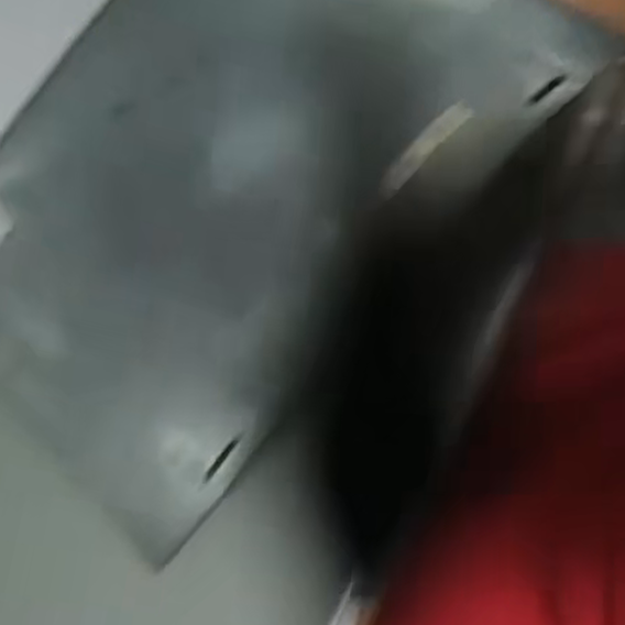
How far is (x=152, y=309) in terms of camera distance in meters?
0.439

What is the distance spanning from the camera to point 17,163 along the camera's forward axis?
468 millimetres

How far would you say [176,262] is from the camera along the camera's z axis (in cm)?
43.7

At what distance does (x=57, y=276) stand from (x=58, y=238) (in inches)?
0.78

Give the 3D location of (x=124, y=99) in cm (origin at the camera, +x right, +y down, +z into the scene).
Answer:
(-9.2, -10.6, 44.7)

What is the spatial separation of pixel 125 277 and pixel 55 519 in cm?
12.6

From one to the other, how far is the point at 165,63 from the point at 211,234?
0.090 meters

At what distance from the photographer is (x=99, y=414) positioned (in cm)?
44.0

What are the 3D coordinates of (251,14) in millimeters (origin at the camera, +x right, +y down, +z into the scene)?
(-29, -149, 441)

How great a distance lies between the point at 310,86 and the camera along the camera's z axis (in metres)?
0.433

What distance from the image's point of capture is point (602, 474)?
1.390 feet

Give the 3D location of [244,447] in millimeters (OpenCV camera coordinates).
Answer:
(-30, 62, 398)

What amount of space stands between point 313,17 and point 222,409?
0.655 feet

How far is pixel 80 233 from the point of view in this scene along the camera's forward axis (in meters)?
0.454

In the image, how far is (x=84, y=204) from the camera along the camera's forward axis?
1.484 feet

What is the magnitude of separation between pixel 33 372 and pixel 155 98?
153mm

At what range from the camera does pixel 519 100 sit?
1.304 feet
